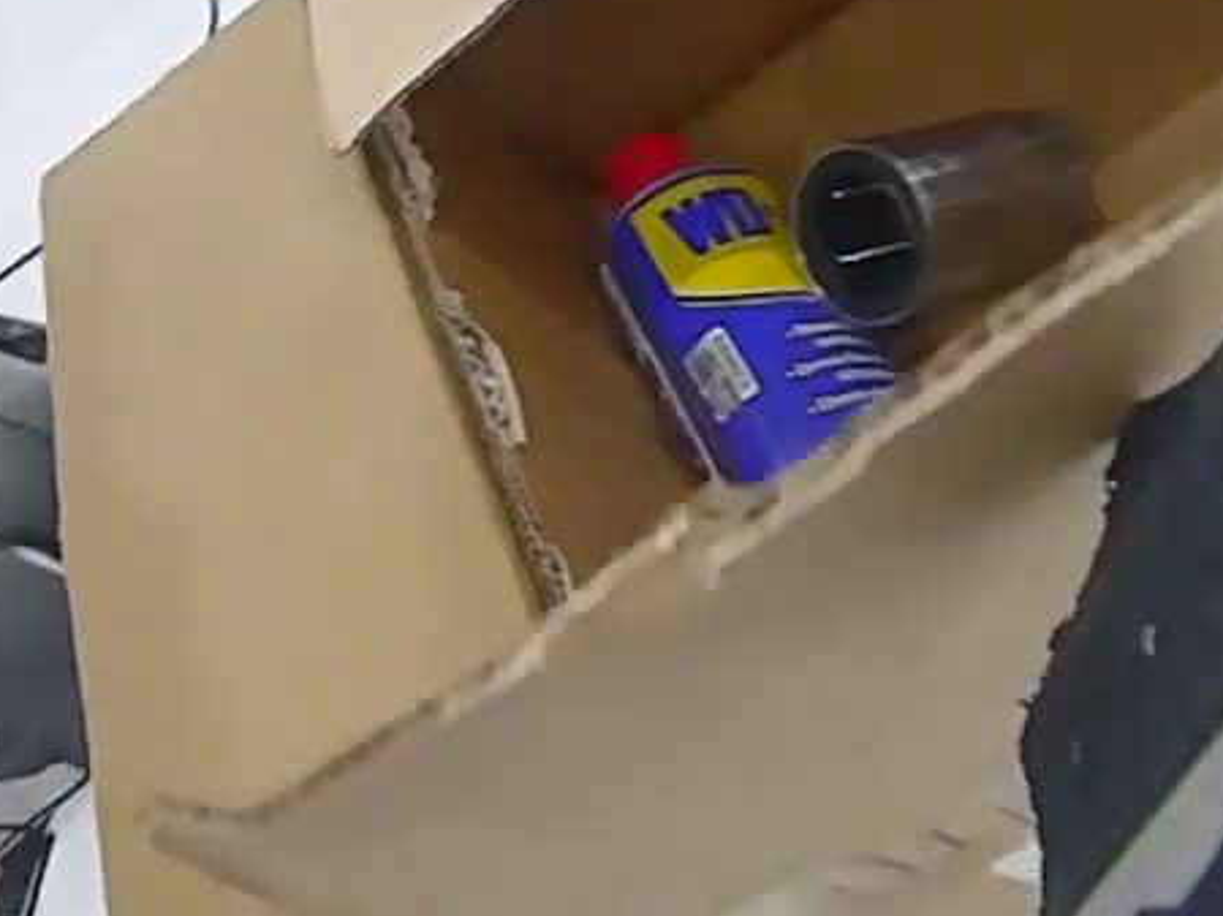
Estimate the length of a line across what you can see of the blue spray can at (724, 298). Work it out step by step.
Real size ≈ 5.7 cm
Edge pixels: (638, 358), (797, 249)
Size in the image = √((797 − 638)² + (358 − 249)²) = 193 px
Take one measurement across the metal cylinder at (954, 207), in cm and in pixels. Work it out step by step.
Real size ≈ 9.0 cm
Edge pixels: (805, 263), (1088, 158)
Size in the image = √((1088 − 805)² + (263 − 158)²) = 302 px
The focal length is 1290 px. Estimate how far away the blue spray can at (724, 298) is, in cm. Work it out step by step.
Depth = focal length × real size ÷ size in the image = 1290 × 5.7 ÷ 193 = 38.1 cm
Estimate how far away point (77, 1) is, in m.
2.189
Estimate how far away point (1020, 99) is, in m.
0.417
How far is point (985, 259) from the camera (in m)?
0.349
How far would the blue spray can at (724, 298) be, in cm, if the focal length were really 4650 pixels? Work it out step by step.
Depth = focal length × real size ÷ size in the image = 4650 × 5.7 ÷ 193 = 137.3 cm
